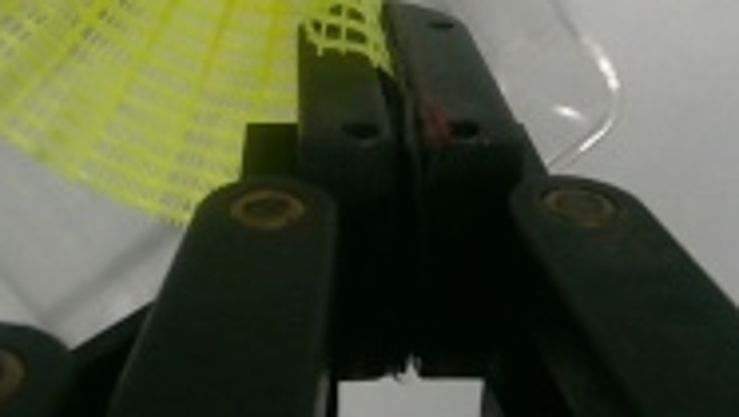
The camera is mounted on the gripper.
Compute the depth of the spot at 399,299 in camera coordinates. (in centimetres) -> 9.1
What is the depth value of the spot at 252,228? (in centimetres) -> 7.6
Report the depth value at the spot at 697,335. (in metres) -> 0.065
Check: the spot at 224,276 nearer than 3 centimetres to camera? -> no
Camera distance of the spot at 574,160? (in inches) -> 10.3
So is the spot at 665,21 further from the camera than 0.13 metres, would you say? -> yes
